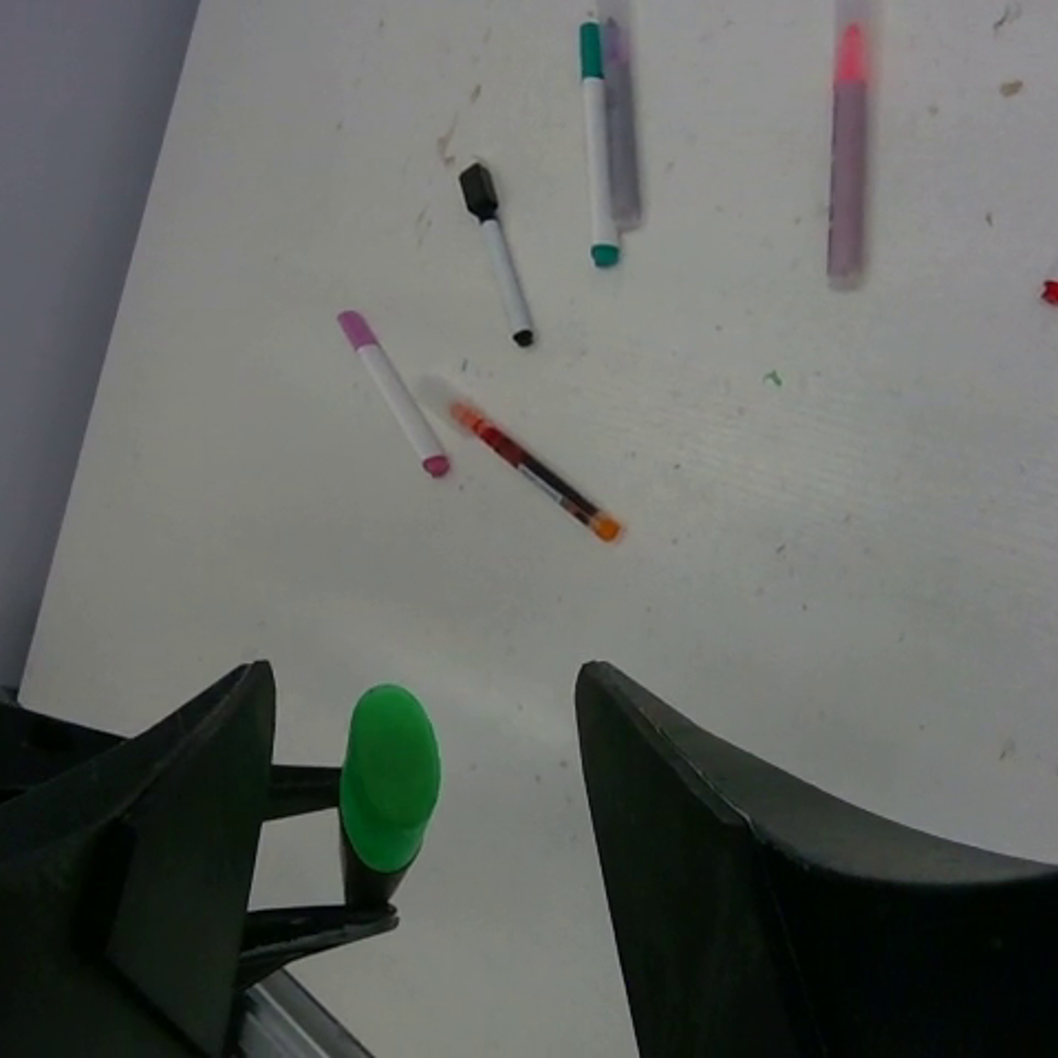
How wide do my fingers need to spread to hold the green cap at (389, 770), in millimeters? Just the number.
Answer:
18
